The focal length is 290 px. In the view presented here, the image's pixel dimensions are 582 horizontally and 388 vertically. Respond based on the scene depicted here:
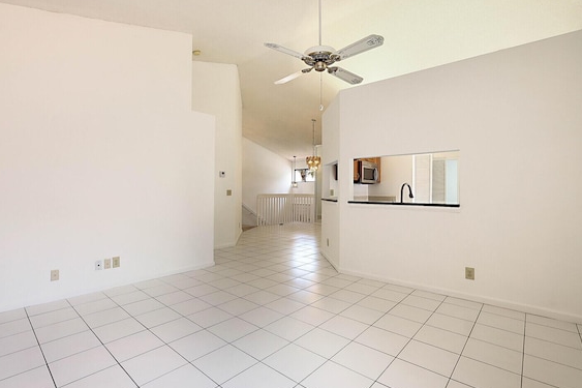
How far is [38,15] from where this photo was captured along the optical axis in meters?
3.00

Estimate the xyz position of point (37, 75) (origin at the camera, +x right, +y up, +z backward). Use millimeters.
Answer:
(-2747, 1288, -2956)

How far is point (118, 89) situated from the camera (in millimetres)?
3493

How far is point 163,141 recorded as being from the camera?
3887 mm

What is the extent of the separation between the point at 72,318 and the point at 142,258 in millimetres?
1142

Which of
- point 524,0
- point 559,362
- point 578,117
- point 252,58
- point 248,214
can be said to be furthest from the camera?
point 248,214

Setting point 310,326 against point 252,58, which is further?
point 252,58

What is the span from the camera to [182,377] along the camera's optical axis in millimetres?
1827

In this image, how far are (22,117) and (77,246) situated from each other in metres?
1.49

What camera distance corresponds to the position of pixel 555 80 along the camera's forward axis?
2.79 metres

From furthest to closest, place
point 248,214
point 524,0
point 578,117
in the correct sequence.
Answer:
point 248,214 > point 524,0 > point 578,117

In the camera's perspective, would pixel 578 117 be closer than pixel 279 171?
Yes

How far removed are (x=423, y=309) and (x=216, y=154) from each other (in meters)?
4.58

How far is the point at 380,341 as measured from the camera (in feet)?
7.62

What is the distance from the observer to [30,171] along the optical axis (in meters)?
2.90

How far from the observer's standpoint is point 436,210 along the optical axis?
343 centimetres

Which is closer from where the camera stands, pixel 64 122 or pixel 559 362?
pixel 559 362

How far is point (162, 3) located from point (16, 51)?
5.42 feet

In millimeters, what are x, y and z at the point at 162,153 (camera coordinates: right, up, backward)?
(-1789, 561, -3879)

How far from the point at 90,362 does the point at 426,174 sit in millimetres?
6023

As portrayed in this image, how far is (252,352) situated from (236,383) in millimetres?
352

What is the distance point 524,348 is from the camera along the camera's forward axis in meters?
2.28

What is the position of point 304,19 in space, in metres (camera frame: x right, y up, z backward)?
(0.17, 2.41, -3.94)
